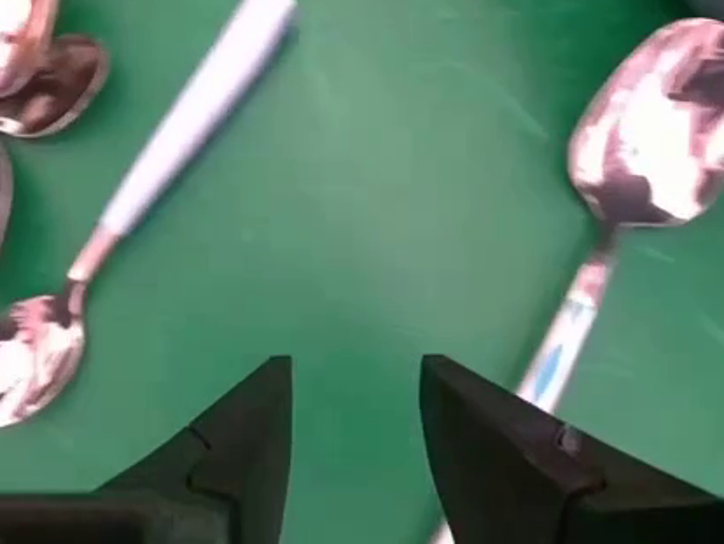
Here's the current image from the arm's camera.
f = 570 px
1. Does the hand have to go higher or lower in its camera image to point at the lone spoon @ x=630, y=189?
up
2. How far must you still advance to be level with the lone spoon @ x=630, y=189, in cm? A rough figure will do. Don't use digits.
six centimetres
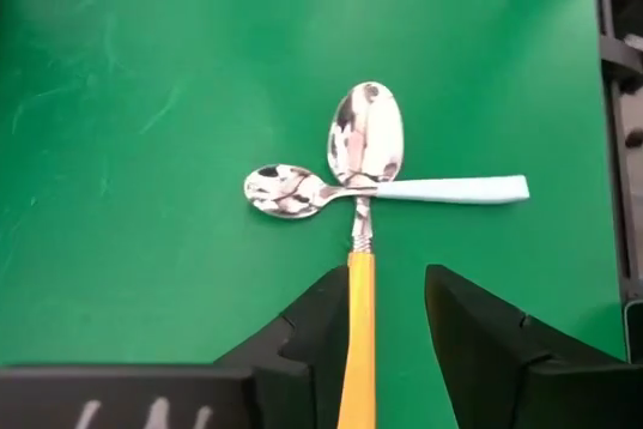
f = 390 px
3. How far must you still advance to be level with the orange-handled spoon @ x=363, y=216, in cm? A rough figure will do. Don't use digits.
ten centimetres
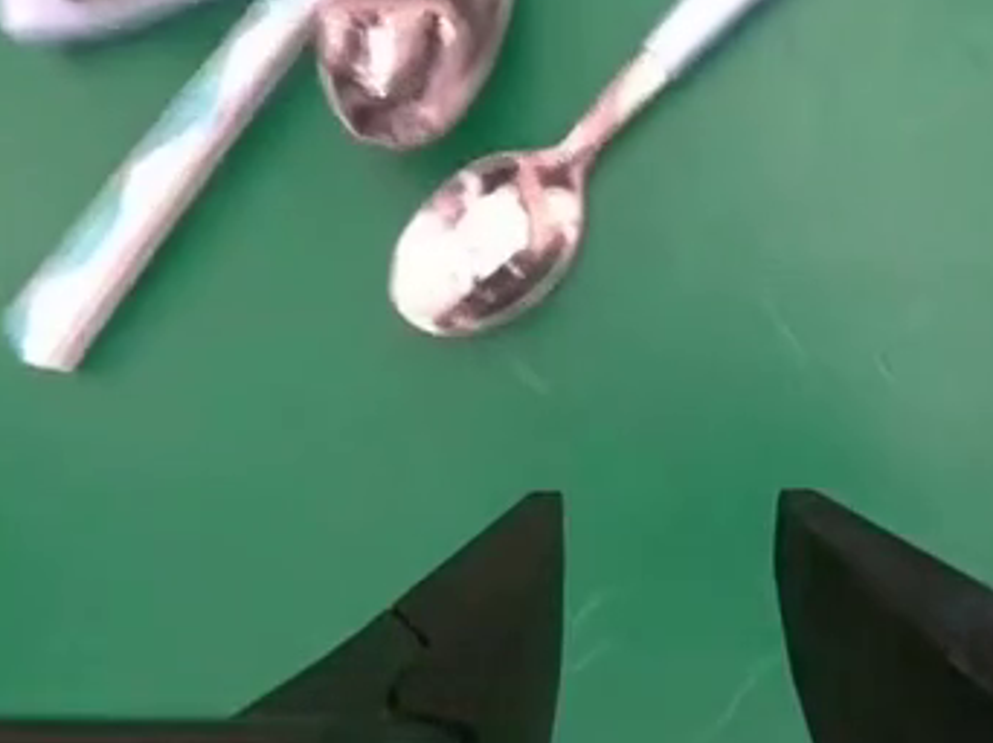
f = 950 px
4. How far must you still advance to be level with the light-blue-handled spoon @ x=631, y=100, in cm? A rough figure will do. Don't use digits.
ten centimetres
